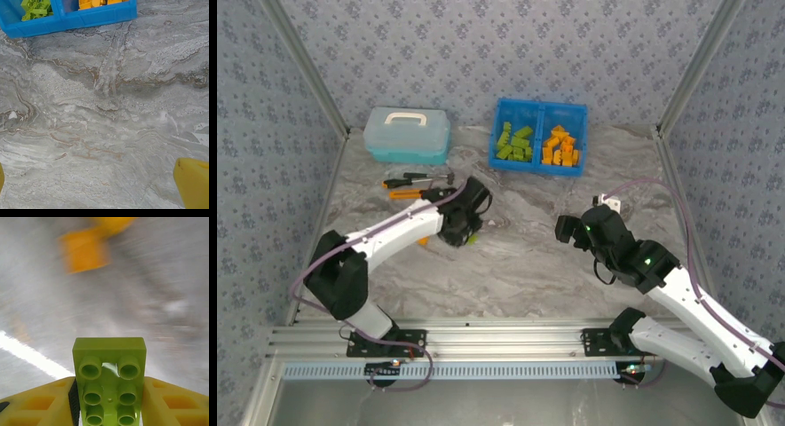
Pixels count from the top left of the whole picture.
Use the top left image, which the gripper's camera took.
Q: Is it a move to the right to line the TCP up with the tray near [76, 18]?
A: No.
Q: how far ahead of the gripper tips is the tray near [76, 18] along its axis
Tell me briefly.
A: 12.9 in along the approach axis.
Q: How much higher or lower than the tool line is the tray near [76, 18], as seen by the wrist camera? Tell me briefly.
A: 2.9 in up.
